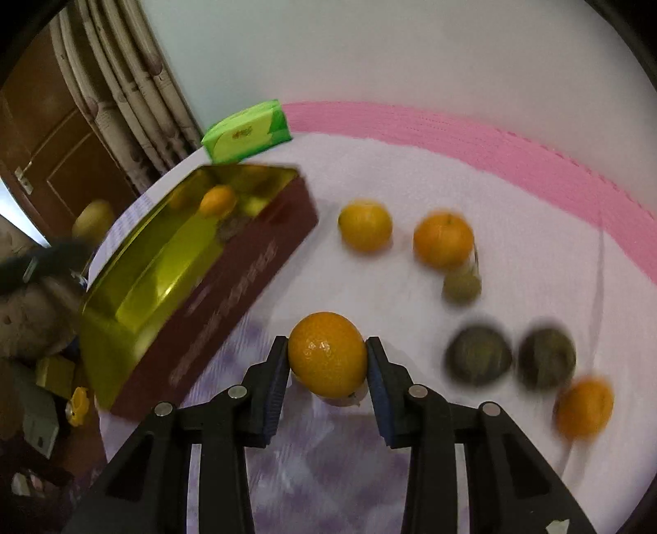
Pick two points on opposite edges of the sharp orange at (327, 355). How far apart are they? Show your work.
True size: about 4.0 cm
Opposite edges: (327, 311), (327, 399)
Size in pixels = 399 - 311 = 88 px
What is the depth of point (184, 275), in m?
0.240
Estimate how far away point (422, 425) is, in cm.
6.1
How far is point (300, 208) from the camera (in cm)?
20.0
